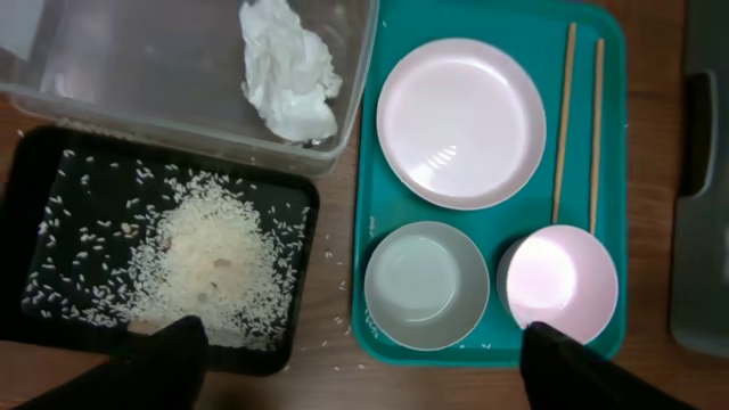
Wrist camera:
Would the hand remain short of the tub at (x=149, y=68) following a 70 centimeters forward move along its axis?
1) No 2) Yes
1)
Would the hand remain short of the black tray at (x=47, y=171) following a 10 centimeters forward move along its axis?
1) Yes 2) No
1)
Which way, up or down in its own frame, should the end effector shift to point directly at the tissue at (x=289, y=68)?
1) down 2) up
2)
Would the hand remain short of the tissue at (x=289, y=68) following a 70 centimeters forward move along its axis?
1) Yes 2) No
2)
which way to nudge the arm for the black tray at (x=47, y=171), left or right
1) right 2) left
2)
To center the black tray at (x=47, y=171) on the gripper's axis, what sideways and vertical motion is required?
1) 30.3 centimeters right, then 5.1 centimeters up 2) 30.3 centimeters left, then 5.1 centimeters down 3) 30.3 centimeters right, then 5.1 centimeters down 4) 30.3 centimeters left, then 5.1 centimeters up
2)
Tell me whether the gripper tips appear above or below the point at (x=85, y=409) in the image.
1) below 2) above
2)
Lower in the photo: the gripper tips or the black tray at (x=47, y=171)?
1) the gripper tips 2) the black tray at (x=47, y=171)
1)
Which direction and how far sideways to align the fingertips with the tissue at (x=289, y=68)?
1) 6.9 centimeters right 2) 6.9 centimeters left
2)
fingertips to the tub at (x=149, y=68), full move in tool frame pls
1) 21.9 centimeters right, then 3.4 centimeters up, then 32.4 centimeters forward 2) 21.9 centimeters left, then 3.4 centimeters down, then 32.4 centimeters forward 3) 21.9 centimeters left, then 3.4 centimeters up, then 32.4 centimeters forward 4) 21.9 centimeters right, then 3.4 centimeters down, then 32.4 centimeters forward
3)
